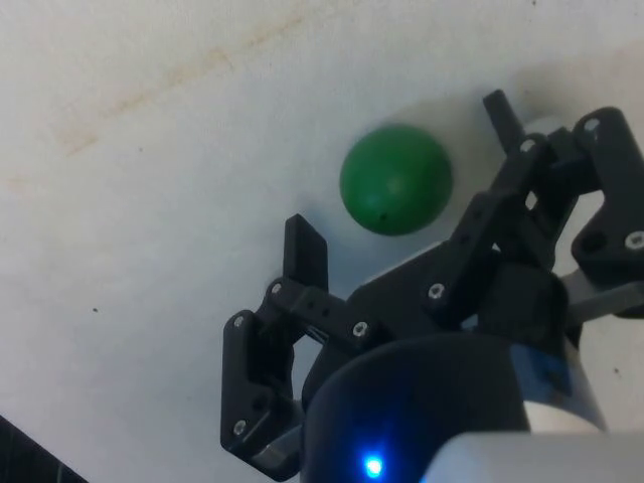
the small green ball z-depth	9 in
